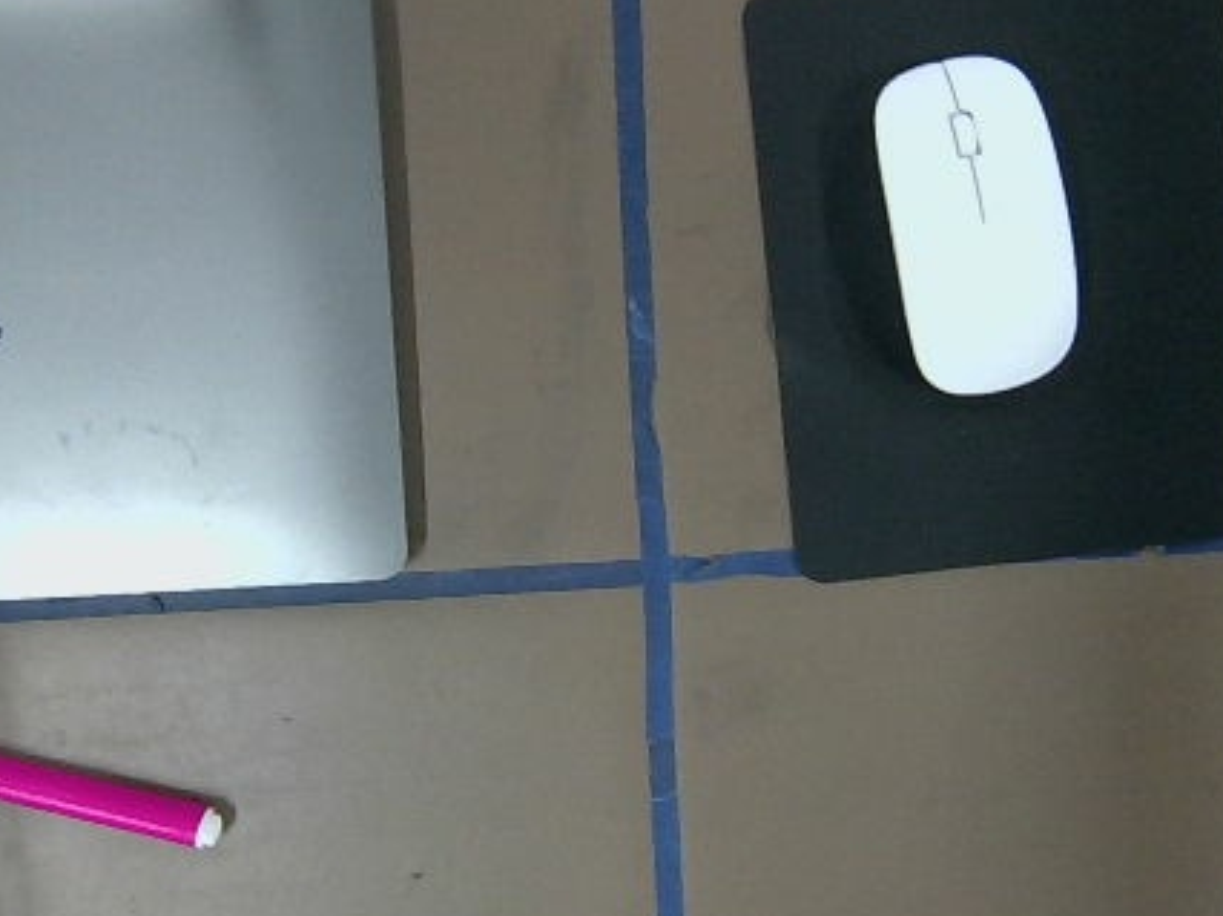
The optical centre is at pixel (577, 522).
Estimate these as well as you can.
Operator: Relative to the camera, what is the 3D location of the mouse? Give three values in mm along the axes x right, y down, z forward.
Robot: (129, -114, 440)
